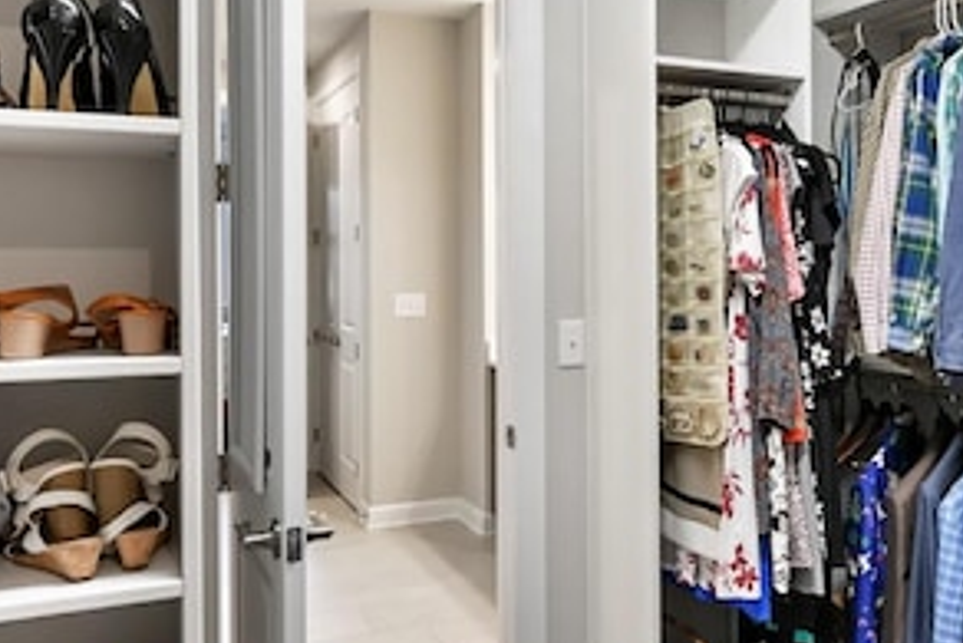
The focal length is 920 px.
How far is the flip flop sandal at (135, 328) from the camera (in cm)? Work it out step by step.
Endpoints: (87, 318), (174, 318)
Actual size ≈ 12.4 cm
Size in the image = 174 - 87 = 87 px
Distance from the camera = focal length · actual size / size in the image = 920 · 12.4 / 87 = 131.1 cm
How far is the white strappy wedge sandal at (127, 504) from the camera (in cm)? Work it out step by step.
Endpoints: (133, 421), (133, 571)
Actual size ≈ 22.0 cm
Size in the image = 571 - 421 = 150 px
Distance from the camera = focal length · actual size / size in the image = 920 · 22.0 / 150 = 134.9 cm
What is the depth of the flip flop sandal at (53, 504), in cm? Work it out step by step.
Endpoints: (50, 428), (60, 579)
Actual size ≈ 21.2 cm
Size in the image = √((60 - 50)² + (579 - 428)²) = 151 px
Distance from the camera = focal length · actual size / size in the image = 920 · 21.2 / 151 = 129.2 cm
